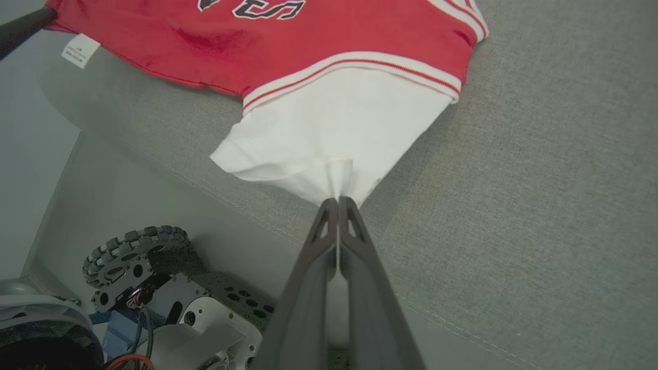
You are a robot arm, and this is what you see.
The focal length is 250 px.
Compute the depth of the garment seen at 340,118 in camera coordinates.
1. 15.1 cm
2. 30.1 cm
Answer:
1.
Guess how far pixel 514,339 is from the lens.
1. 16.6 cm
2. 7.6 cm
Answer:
1.
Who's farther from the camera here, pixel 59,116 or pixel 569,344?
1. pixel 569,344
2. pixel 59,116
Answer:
2.
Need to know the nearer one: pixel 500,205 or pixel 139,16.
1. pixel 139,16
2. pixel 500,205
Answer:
2.
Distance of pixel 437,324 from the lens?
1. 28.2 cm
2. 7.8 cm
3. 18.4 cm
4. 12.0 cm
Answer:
3.
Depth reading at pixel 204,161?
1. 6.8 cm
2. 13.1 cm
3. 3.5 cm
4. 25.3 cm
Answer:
4.
